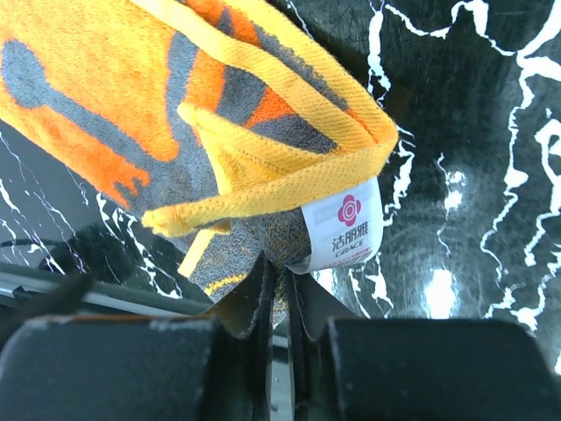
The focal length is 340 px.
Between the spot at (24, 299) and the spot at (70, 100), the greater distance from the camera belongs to the spot at (24, 299).
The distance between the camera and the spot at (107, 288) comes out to 28.4 centimetres.
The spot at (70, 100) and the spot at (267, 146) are 12.7 centimetres apart.
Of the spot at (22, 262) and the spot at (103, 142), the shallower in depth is the spot at (103, 142).
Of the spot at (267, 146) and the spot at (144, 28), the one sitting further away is the spot at (144, 28).
